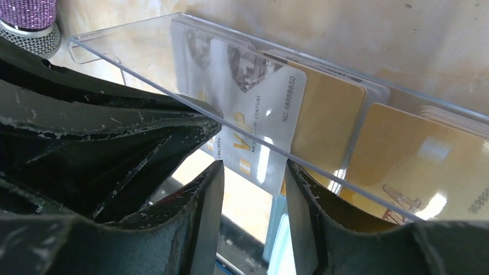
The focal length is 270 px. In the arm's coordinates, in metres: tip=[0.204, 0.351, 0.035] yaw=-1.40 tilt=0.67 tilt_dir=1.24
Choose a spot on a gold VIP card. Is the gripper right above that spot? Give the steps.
Gold VIP card: pixel (446, 174)
Spot straight below the gripper: (262, 158)
Gap right in the image ~ 0.082 m
Gap up in the image ~ 0.030 m, ignoring height (the point only appears below the landing spot because of the viewpoint)
Image right, in the arm's axes = (cos(yaw), sin(yaw)) = (cos(-1.40), sin(-1.40)) = (0.170, -0.985)
Image up, in the arm's axes = (-sin(yaw), cos(yaw)) = (0.985, 0.170)
Move = gap right * image right + gap up * image up = 0.082 * (0.170, -0.985) + 0.030 * (0.985, 0.170) = (0.043, -0.076) m
Goal = tip + move = (0.204, 0.351) + (0.043, -0.076) = (0.247, 0.275) m
Distance to move = sqrt(0.043**2 + (-0.076)**2) = 0.087 m
Lined up (within 0.02 m)? 0.087 >= 0.02, so no
